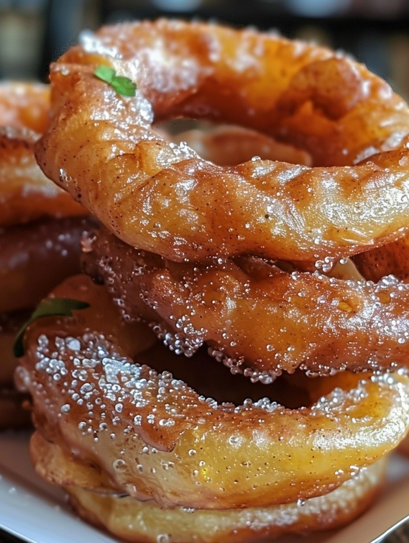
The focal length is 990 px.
I want to know how far the green herb garnish at (x=46, y=311) is from the camera.
(a) 13.5 centimeters
(b) 20.9 centimeters
(c) 8.7 centimeters
(d) 32.4 centimeters
-> (b)
